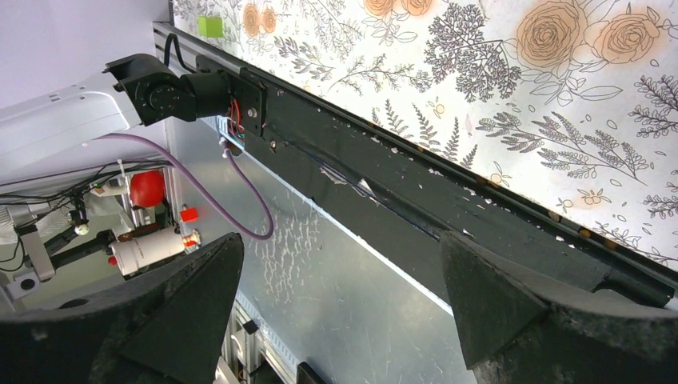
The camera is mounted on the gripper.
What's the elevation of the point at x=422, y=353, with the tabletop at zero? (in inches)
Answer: It's 0.0 inches up.
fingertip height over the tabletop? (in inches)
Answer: The drop is 6.9 inches.
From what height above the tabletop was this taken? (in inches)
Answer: The camera is at 10.5 inches.
